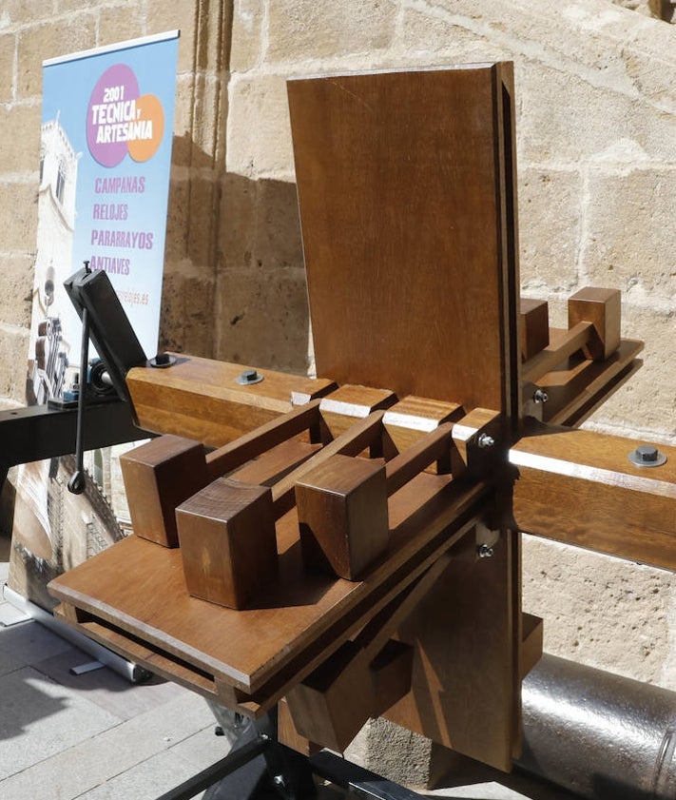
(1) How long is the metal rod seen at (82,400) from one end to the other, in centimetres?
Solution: 30.6 centimetres
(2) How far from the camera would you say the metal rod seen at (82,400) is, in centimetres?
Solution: 244.2 centimetres
